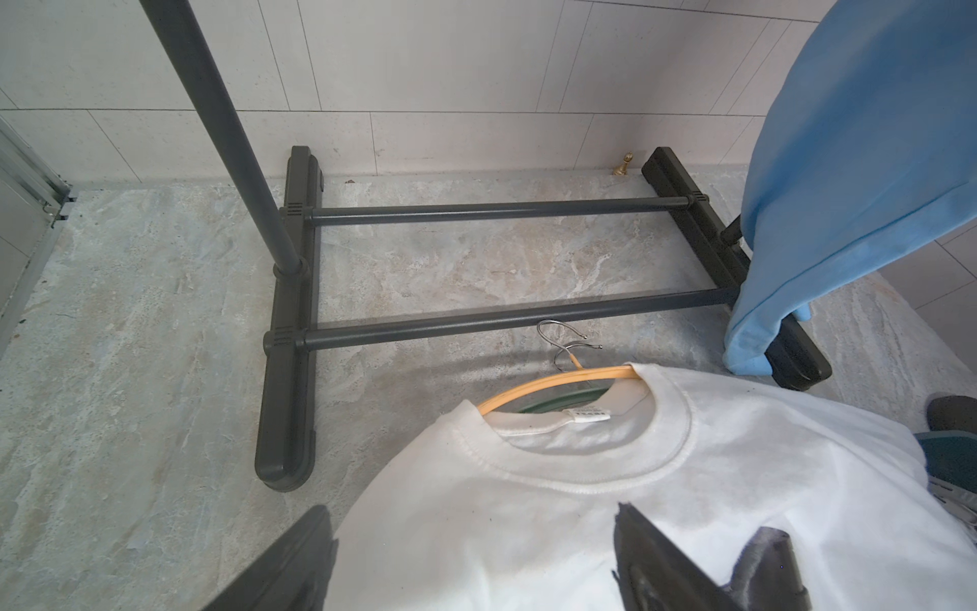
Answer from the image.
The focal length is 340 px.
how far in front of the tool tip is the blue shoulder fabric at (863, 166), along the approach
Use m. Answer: 0.207 m
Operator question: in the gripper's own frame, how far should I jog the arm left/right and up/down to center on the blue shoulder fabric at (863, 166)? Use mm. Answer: Right: 283 mm; up: 70 mm
